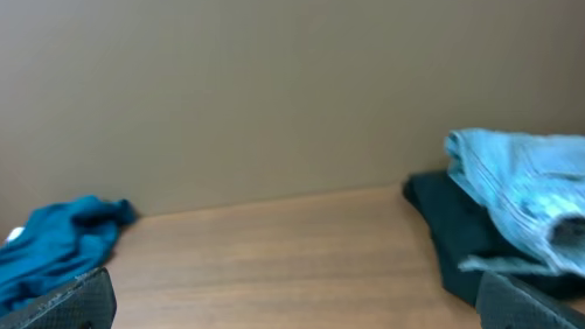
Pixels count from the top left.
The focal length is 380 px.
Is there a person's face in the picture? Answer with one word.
No
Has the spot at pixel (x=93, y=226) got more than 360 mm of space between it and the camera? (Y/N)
Y
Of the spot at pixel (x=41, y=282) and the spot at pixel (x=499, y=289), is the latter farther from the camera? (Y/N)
N
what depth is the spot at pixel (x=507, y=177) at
roughly 400 mm
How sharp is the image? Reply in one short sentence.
The scene looks soft and somewhat blurry.
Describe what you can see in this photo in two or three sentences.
A wooden surface sits in front of a plain beige-brown wall. A crumpled teal-blue cloth lies on the left, and on the right there is a light blue, denim-like cloth together with a black cloth-like item. Dark gripper tips show at the lower left and lower right edges.
